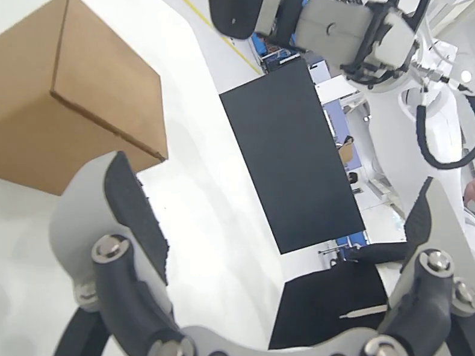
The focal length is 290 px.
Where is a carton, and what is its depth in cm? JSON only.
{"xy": [56, 91], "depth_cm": 12.3}
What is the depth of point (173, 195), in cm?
33.1
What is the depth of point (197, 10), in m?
3.253
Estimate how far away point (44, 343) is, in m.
0.150
